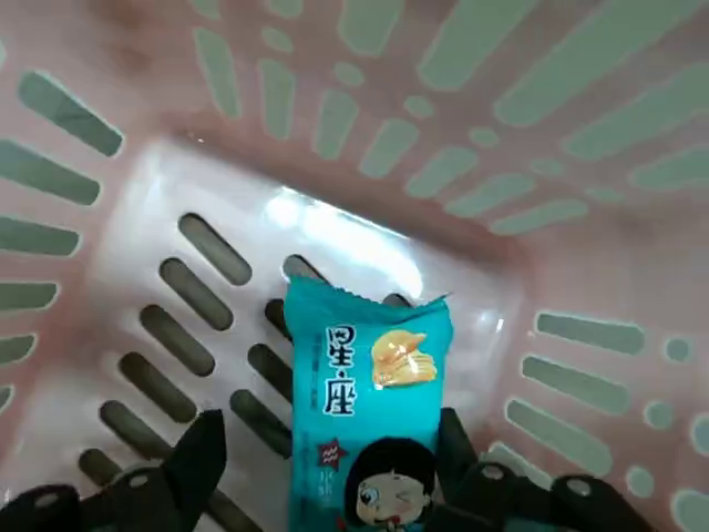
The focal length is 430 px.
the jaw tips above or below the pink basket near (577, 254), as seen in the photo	below
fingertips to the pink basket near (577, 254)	9.9 centimetres
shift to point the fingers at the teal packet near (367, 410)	right 1.2 centimetres; up 1.9 centimetres
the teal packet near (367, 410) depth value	12.0 centimetres
